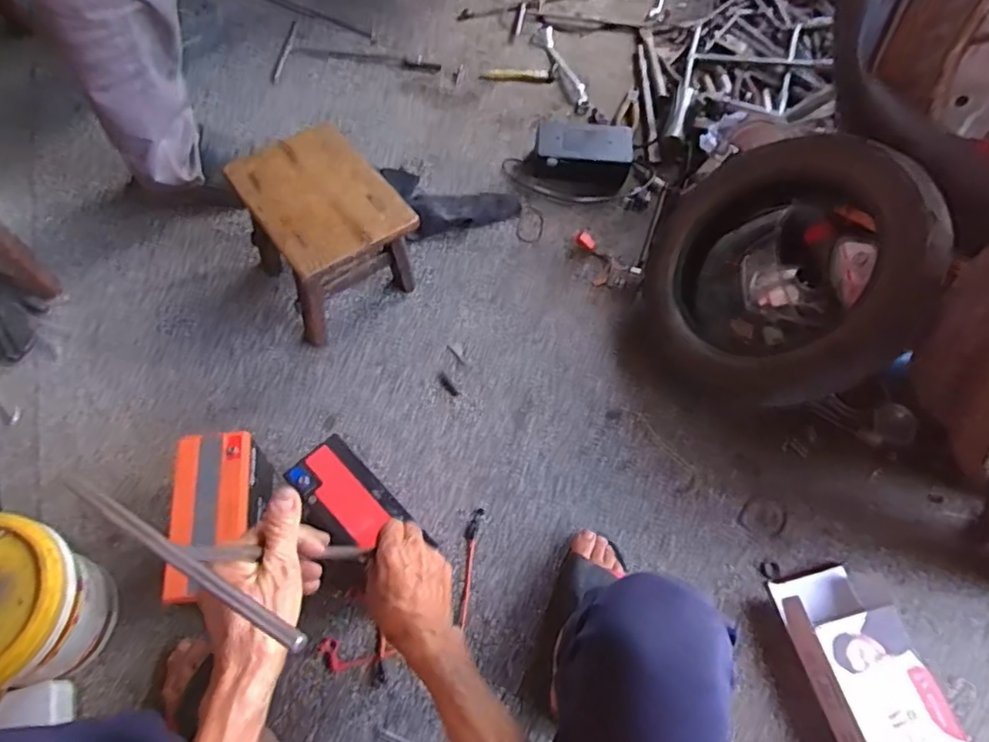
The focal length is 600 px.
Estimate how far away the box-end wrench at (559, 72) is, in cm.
121.6
